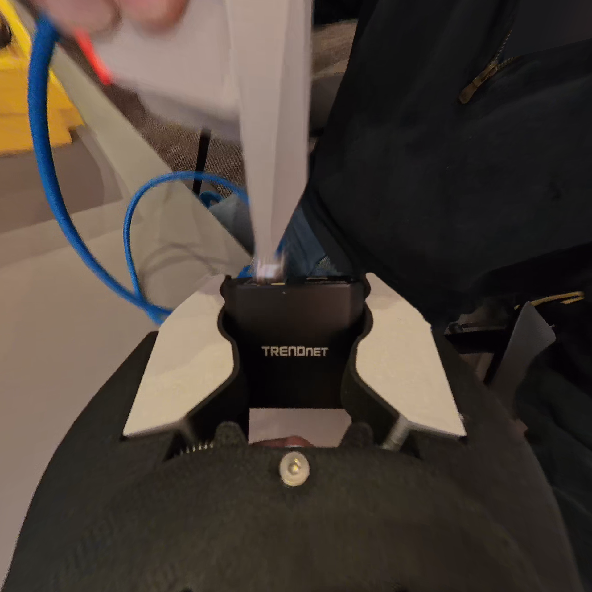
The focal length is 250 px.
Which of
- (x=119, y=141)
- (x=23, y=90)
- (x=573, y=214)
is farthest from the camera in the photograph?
(x=119, y=141)

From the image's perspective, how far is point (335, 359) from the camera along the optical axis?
95 millimetres

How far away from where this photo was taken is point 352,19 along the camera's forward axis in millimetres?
296

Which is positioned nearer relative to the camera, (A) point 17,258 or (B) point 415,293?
(A) point 17,258

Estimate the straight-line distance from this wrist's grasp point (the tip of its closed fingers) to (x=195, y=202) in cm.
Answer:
27.7

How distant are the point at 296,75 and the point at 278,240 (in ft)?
0.140

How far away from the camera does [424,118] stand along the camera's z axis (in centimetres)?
24.9

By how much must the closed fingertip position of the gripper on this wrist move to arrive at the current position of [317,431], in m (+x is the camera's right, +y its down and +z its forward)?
(0.029, 0.192, 0.191)

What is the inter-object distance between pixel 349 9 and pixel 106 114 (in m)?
0.327

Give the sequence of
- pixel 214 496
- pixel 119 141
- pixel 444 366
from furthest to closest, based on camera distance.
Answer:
1. pixel 119 141
2. pixel 444 366
3. pixel 214 496

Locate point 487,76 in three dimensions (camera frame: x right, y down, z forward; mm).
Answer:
(160, -184, 208)

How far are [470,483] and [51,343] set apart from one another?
34.8cm

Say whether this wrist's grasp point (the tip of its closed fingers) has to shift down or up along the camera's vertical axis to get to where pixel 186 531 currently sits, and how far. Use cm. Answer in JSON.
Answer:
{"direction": "down", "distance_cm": 4.9}

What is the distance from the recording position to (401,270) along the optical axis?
33.7cm

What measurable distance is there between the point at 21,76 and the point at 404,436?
0.389 metres

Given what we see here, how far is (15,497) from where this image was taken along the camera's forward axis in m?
0.218

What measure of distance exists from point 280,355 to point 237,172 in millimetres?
1305

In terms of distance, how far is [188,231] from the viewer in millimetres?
334

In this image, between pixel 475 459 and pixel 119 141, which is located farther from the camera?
pixel 119 141

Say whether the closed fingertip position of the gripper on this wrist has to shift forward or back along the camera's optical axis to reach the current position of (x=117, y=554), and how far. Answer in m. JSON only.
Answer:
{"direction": "back", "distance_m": 0.104}

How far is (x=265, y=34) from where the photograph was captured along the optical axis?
0.170 feet

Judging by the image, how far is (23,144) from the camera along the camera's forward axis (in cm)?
27.6

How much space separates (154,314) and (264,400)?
0.770 feet

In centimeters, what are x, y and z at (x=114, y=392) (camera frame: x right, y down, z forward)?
(-4.9, 2.6, 6.8)

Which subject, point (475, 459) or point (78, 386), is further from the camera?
point (78, 386)

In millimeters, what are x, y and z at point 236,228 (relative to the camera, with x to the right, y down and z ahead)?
(-103, -117, 427)

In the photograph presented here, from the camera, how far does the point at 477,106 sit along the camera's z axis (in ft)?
0.718
